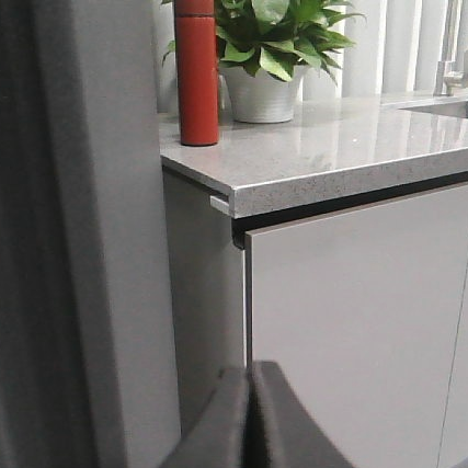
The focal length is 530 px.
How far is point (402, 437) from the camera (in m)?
1.061
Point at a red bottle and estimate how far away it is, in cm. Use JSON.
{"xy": [195, 71], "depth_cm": 95.7}
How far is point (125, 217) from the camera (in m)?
0.203
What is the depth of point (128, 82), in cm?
19.6
